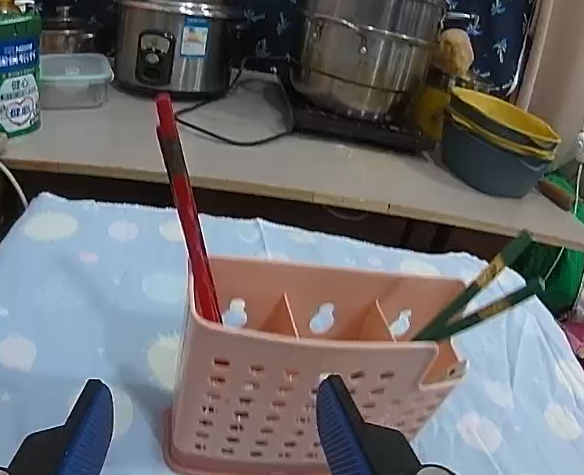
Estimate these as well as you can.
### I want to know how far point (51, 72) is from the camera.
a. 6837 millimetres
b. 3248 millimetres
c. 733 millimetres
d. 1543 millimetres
c. 733 millimetres

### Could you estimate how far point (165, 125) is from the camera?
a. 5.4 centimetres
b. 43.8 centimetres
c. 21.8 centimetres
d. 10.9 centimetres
c. 21.8 centimetres

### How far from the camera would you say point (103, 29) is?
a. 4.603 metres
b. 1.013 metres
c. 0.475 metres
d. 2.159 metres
b. 1.013 metres

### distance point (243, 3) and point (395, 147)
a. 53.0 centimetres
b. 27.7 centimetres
a. 53.0 centimetres

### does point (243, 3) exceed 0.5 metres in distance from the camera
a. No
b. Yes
b. Yes

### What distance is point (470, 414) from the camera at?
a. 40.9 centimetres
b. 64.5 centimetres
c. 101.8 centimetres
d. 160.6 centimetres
a. 40.9 centimetres

